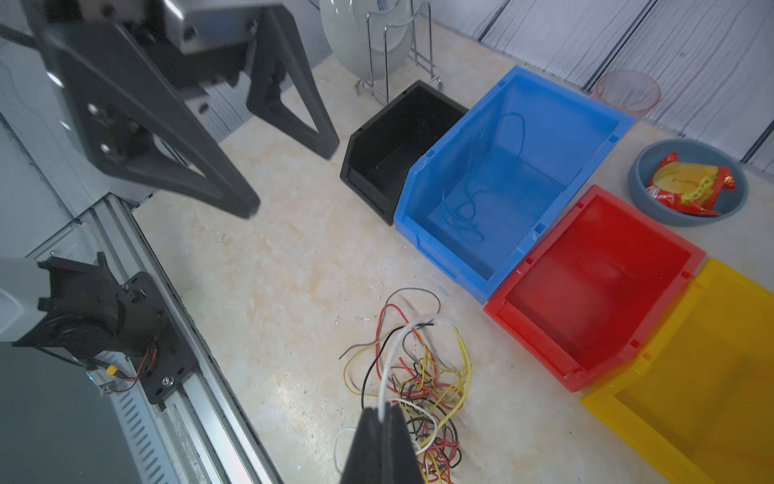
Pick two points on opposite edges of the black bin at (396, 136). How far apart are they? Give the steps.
Actual size ≈ 18.7 cm
Edge pixels: (360, 197), (432, 88)
Size in pixels = √((432 - 360)² + (197 - 88)²) = 131 px
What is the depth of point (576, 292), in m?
0.340
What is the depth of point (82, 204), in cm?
49.2
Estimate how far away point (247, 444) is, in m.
0.338
